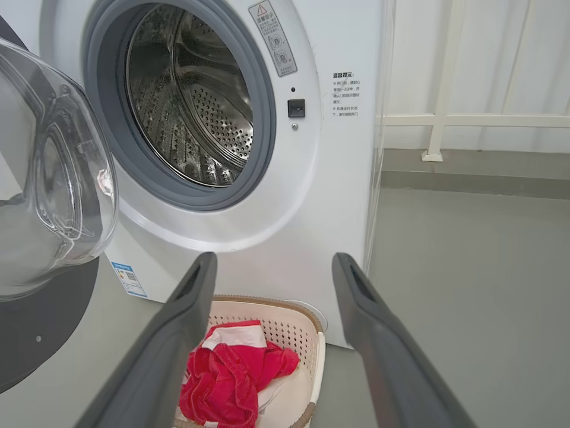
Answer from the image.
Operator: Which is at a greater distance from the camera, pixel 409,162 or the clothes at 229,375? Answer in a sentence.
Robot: Pixel 409,162 is deeper.
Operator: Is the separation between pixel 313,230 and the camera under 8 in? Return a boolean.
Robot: False
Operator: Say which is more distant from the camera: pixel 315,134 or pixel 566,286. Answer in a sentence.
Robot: I think pixel 566,286.
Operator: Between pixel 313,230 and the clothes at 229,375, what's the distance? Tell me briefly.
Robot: About 11.2 in, straight-line.
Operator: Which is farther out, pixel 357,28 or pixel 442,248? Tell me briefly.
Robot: Pixel 442,248, by depth.
